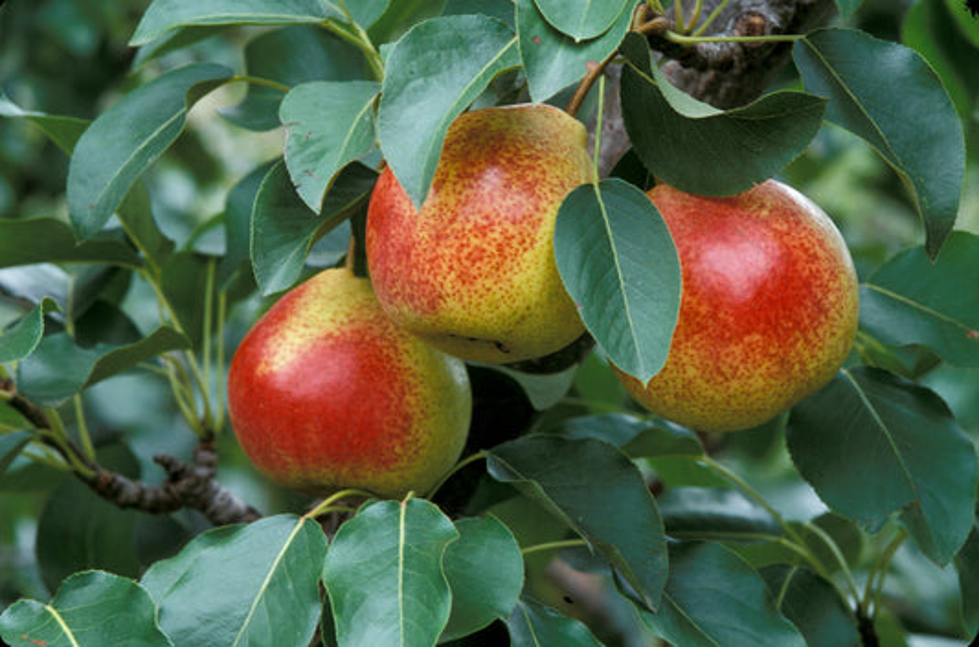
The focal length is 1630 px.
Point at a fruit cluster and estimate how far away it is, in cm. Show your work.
Position in the image: (515, 304)
Edges: (234, 364), (845, 254)
Apparent span = √((845 - 234)² + (364 - 254)²) = 621 px
True span ≈ 18.8 cm
Depth = focal length × true span / apparent span = 1630 × 18.8 / 621 = 49.3 cm
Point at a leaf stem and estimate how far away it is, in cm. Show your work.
Position in the image: (731, 39)
Edges: (663, 35), (801, 37)
Apparent span = √((801 - 663)² + (37 - 35)²) = 138 px
True span ≈ 4.2 cm
Depth = focal length × true span / apparent span = 1630 × 4.2 / 138 = 49.6 cm
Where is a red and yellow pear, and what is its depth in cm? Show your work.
Position in the image: (483, 238)
Edges: (445, 351), (528, 105)
Apparent span = √((528 - 445)² + (351 - 105)²) = 260 px
True span ≈ 7.6 cm
Depth = focal length × true span / apparent span = 1630 × 7.6 / 260 = 47.6 cm
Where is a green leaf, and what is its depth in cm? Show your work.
Position in the image: (893, 116)
Edges: (827, 30), (957, 212)
Apparent span = √((957 - 827)² + (212 - 30)²) = 224 px
True span ≈ 6.7 cm
Depth = focal length × true span / apparent span = 1630 × 6.7 / 224 = 48.8 cm
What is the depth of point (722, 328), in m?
0.483
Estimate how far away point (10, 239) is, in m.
0.599
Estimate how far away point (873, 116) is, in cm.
48.9
